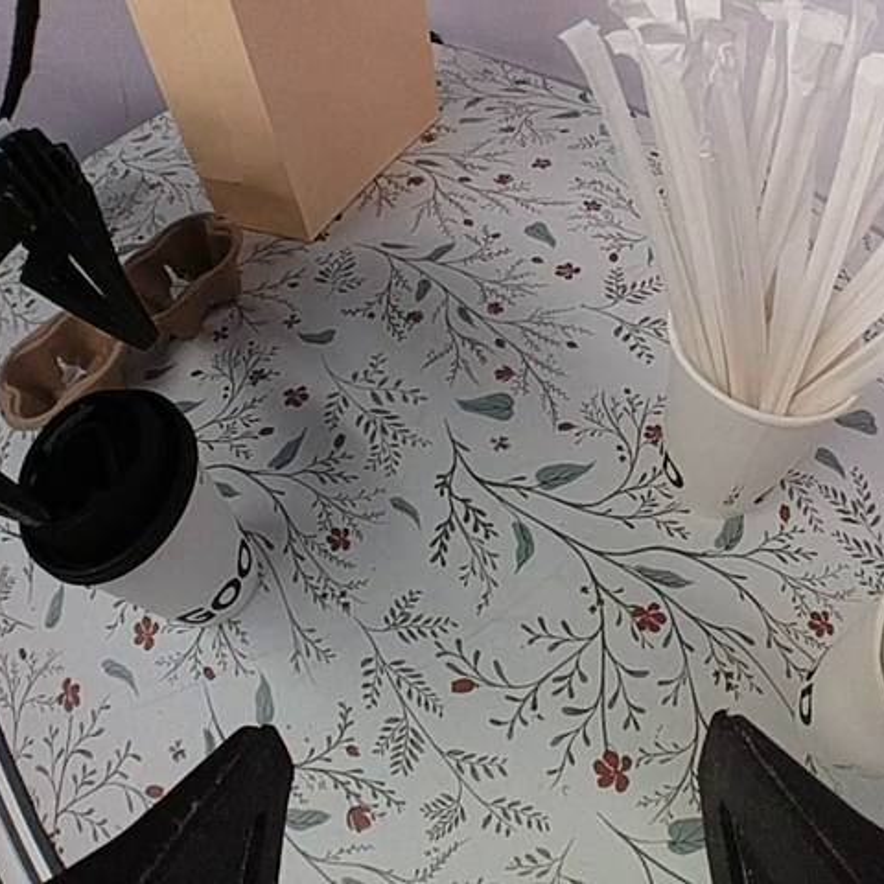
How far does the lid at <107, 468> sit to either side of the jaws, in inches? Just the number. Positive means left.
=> +5.8
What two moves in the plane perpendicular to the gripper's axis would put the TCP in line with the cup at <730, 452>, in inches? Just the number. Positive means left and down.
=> -4.0, +0.9
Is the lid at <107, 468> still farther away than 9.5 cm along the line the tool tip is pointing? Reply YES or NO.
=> YES
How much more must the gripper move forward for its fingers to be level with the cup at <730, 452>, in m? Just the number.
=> 0.158
